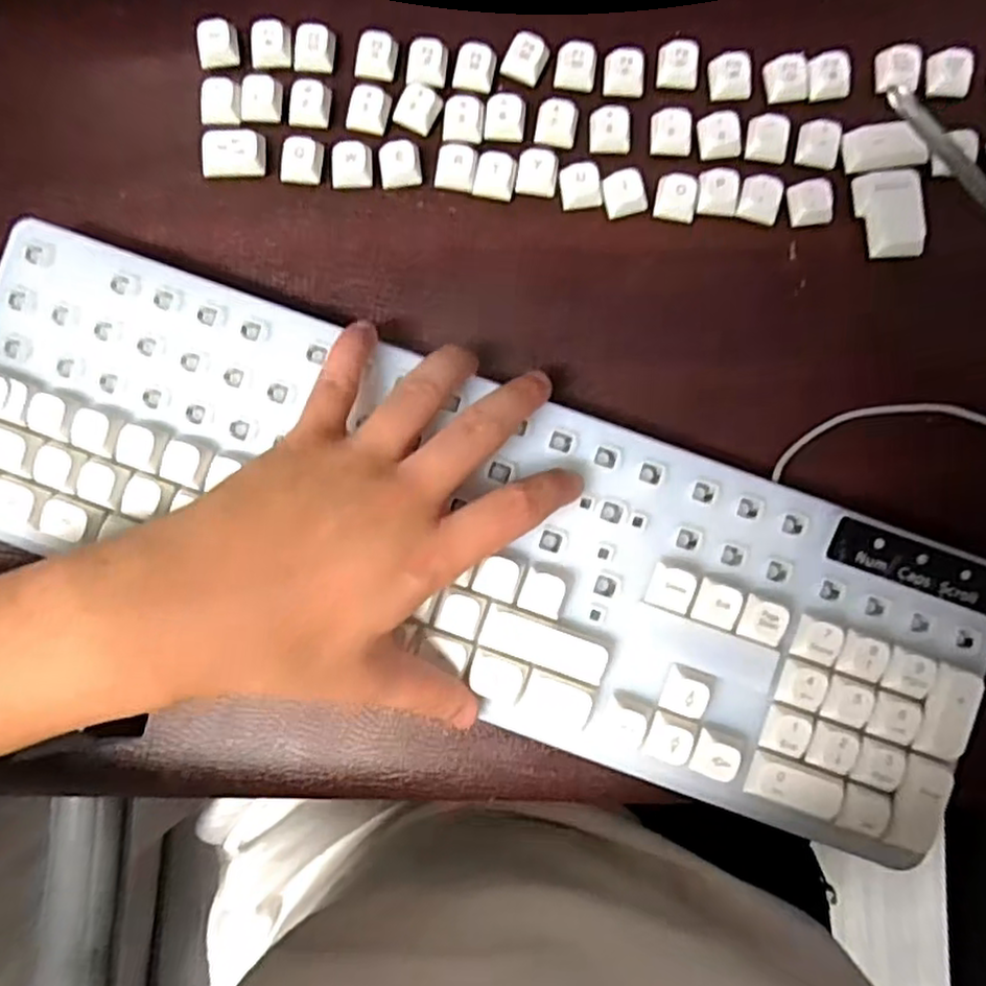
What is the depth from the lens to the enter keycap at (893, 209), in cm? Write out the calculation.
Opposite edges: (890, 170), (890, 259)
Physical size parallel to the image plane ≈ 3.9 cm
Apparent size = 259 − 170 = 89 px
Focal length ≈ 720 px
Depth = focal length × physical size ÷ apparent size = 720 × 3.9 ÷ 89 = 31.6 cm
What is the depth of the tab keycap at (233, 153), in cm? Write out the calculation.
Opposite edges: (201, 154), (266, 154)
Physical size parallel to the image plane ≈ 2.9 cm
Apparent size = 266 − 201 = 65 px
Depth = focal length × physical size ÷ apparent size = 720 × 2.9 ÷ 65 = 32.1 cm
